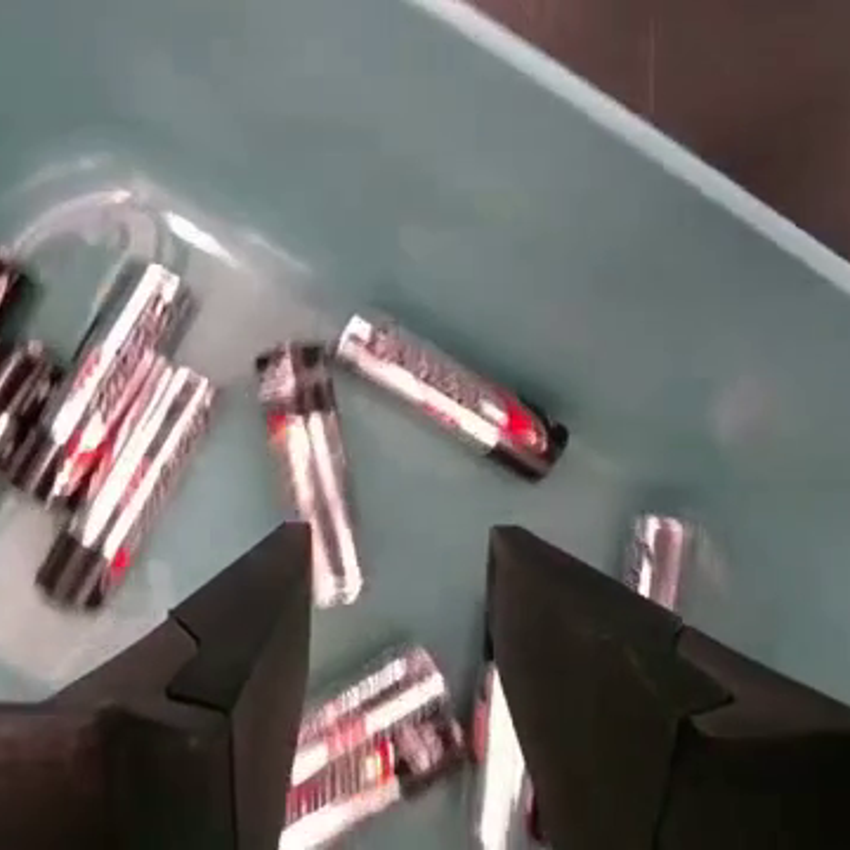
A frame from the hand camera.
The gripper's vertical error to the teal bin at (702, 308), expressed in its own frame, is 35 mm up.
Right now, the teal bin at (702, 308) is 56 mm from the gripper tips.
